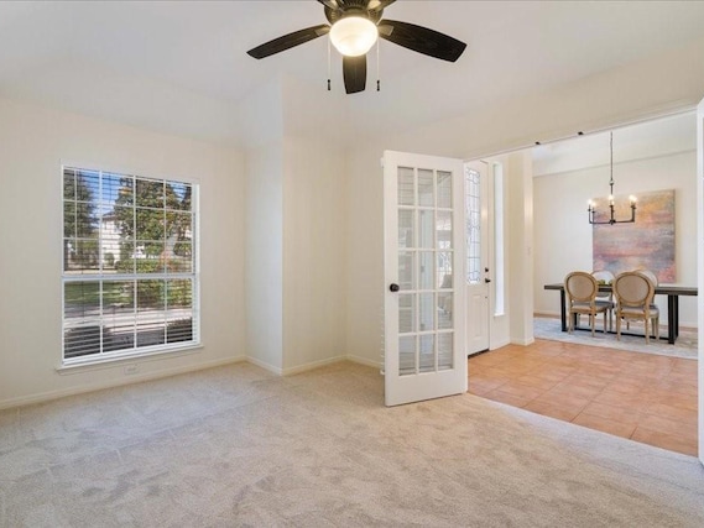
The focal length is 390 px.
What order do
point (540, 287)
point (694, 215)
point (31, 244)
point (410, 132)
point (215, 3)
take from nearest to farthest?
point (215, 3) → point (31, 244) → point (410, 132) → point (694, 215) → point (540, 287)

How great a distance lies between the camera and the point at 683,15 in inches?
93.5

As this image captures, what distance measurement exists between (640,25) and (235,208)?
3945 millimetres

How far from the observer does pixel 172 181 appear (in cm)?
413

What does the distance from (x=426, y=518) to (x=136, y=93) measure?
4189 millimetres

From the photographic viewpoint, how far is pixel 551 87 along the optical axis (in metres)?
3.09

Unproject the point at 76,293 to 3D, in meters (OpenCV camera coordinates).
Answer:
(-2.58, 0.28, 3.53)

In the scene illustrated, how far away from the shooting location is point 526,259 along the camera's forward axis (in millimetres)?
5561

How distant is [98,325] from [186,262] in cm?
105

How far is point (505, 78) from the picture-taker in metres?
3.19

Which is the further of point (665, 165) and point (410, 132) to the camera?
point (665, 165)

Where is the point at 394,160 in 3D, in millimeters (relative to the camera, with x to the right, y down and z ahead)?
(356, -888, 3304)

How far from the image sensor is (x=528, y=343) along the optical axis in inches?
216

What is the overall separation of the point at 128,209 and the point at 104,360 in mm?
1499

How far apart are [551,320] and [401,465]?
6.34 metres

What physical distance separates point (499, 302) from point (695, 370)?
212 centimetres

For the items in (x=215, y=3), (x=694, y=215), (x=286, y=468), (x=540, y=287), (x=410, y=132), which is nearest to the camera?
(x=286, y=468)

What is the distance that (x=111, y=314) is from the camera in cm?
375

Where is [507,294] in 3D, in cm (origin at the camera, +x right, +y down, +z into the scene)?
(221, 44, 554)

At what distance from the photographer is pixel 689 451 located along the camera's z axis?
8.18 feet

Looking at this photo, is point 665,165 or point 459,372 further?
point 665,165

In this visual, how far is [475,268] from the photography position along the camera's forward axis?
16.5 ft

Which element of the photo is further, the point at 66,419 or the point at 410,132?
the point at 410,132
